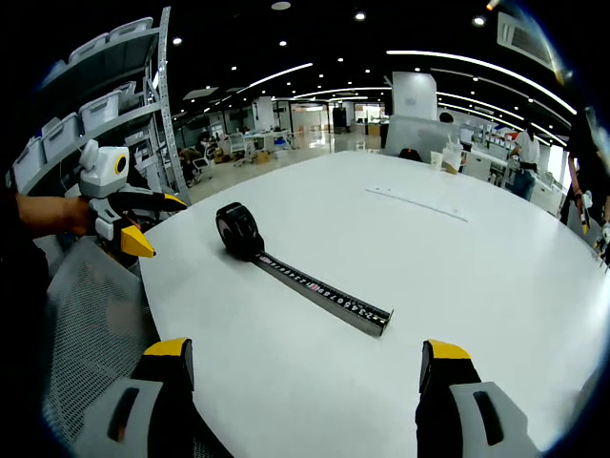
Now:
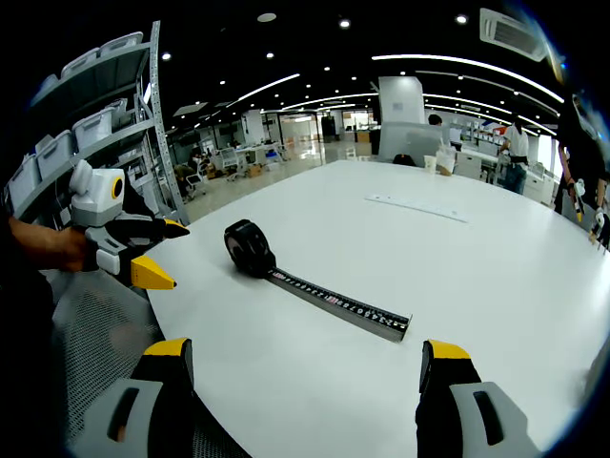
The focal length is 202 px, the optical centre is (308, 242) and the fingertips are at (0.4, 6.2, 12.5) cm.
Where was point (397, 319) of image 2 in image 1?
[377, 313]
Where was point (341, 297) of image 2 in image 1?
[323, 285]
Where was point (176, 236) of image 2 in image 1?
[173, 210]
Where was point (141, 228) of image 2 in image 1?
[141, 201]
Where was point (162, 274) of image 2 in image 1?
[145, 244]
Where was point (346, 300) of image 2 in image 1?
[327, 288]
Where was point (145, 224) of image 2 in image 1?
[145, 197]
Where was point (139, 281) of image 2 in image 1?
[127, 248]
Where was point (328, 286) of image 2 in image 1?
[313, 274]
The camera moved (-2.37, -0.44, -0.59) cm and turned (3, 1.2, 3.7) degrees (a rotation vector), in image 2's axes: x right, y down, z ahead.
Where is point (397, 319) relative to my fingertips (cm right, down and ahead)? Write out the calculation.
Match in image 1: (377, 313)
Lens distortion: too large to triangulate
Depth ≈ 20.2 cm
Right of the camera ≈ 10.2 cm
Down from the camera ≈ 8.8 cm
From the fingertips = (right, down, depth) - fingertips = (10.2, 8.8, 20.2) - (0.4, 6.2, 12.5) = (9.8, 2.6, 7.7) cm
Between the fingers? no
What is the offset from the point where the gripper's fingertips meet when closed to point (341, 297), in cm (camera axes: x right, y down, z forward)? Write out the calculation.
Match in image 1: (323, 285)
Lens distortion: small
Without the rotation = (323, 285) rotated by (-3, -1.2, -3.7) degrees = (322, 295)
Shift in x = 322 - 341 = -19 px
Pixels from centre = 322 - 308 = 14 px
Depth = (focal length · move right - pixels from centre · move ahead) / shift = (202 · (-2.37) - 14 · (-0.59)) / (-19) = (-478.74 - (-8.26)) / (-19) = -470.48 / (-19) = 24.8 cm
Right of the camera ≈ 4.3 cm
Down from the camera ≈ 7.0 cm
From the fingertips = (right, down, depth) - fingertips = (4.3, 7.0, 24.8) - (0.4, 6.2, 12.5) = (3.9, 0.8, 12.3) cm
Between the fingers? no
